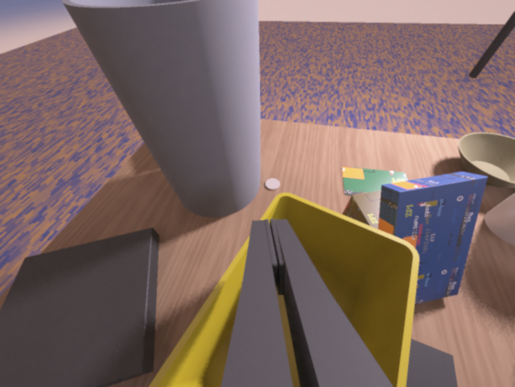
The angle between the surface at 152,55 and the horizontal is 90 deg.
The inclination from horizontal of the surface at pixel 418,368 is 0 deg.
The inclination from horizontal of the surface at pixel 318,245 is 90 deg.
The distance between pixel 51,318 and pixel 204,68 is 23.6 cm.
